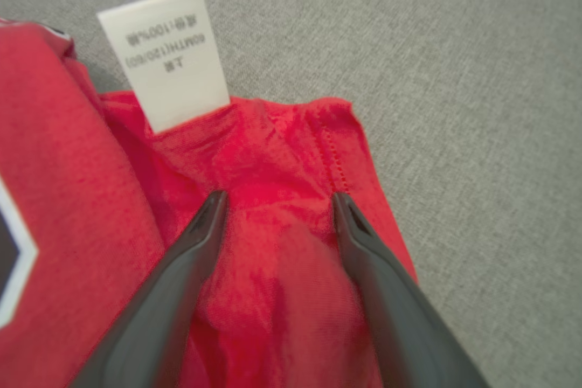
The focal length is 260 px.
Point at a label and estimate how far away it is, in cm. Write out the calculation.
Location: (159, 33)
Edge pixels: (125, 74), (213, 37)
Apparent size = √((213 - 125)² + (74 - 37)²) = 95 px
Actual size ≈ 2.6 cm
Distance from the camera = focal length × actual size / apparent size = 260 × 2.6 / 95 = 7.1 cm
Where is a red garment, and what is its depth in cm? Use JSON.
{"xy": [109, 184], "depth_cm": 7.1}
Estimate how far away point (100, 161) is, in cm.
7.0
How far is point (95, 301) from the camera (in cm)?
6.1
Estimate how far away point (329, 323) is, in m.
0.077
